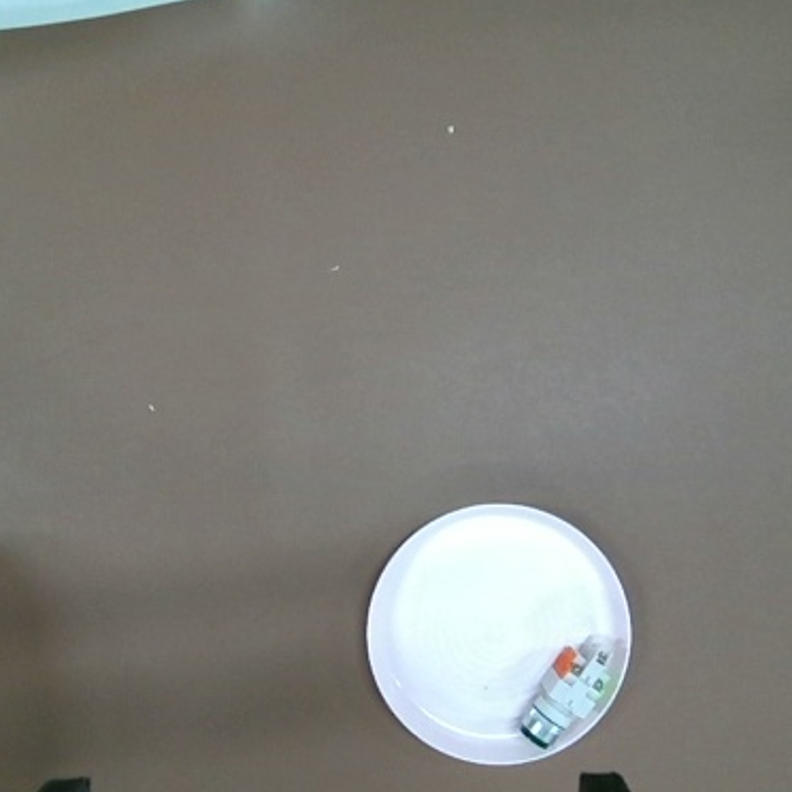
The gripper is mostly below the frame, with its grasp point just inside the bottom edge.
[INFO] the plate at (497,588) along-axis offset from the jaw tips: 42.0 centimeters
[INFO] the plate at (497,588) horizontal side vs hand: right
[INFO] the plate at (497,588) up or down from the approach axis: down
